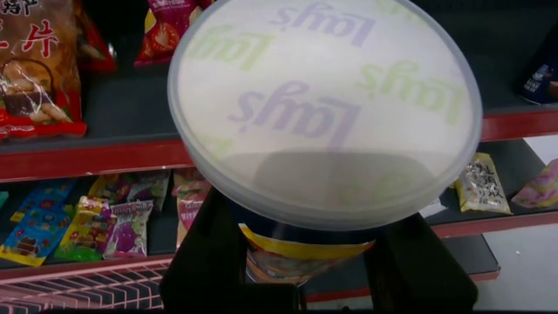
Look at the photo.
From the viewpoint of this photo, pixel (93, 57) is forty-six centimetres away.
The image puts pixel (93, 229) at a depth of seventy-two centimetres.
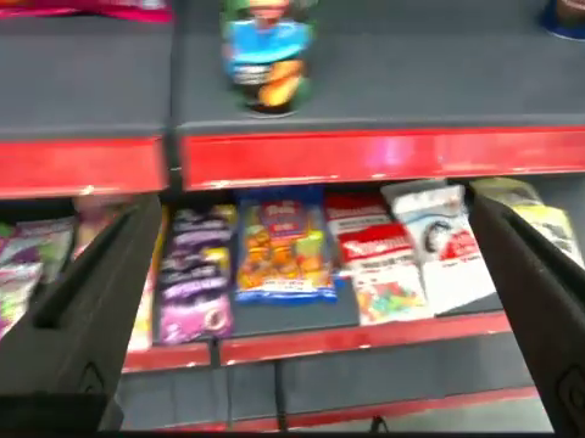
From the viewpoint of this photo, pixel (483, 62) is thirty-seven centimetres away.
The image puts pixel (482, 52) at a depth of thirty-eight centimetres.
